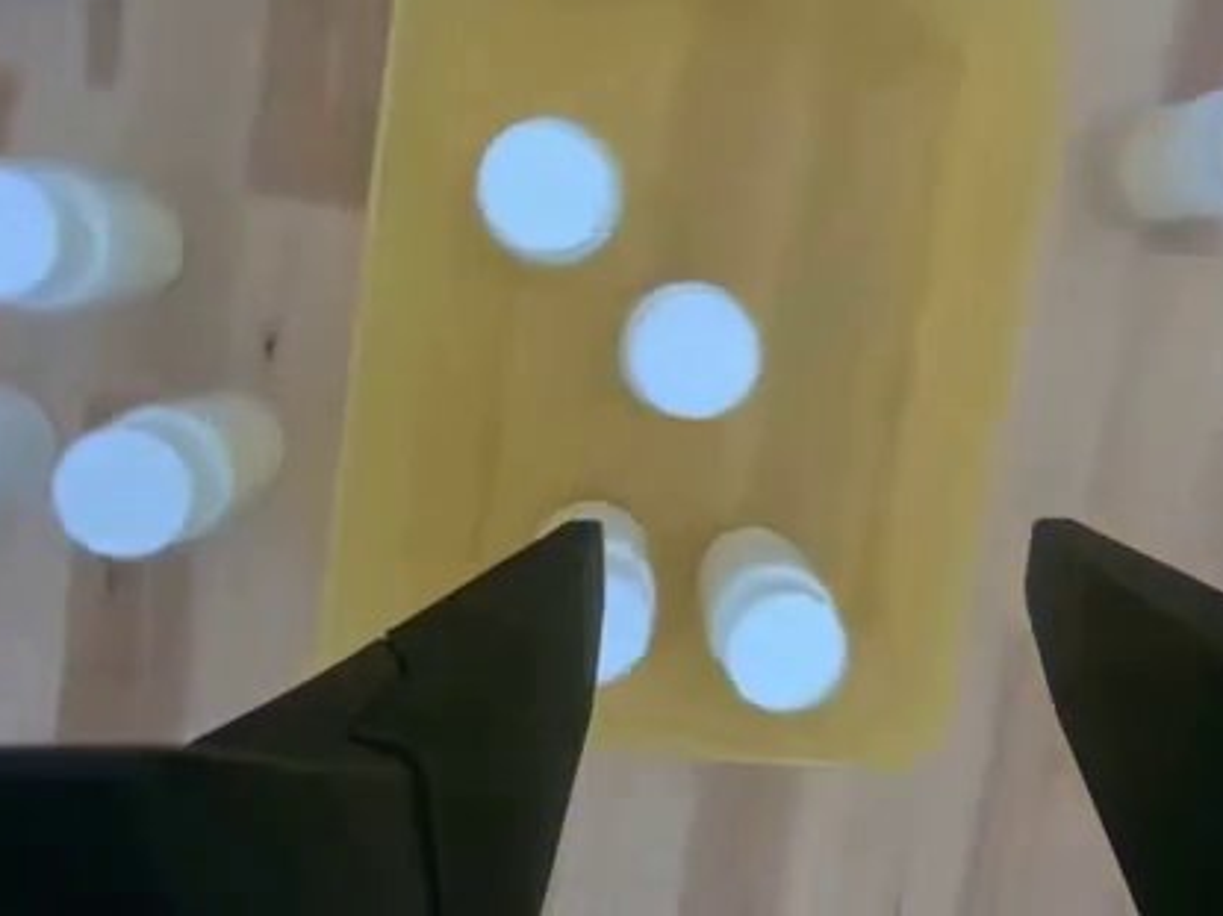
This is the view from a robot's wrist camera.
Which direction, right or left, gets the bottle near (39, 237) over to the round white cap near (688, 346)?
right
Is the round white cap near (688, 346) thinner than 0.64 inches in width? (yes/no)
no
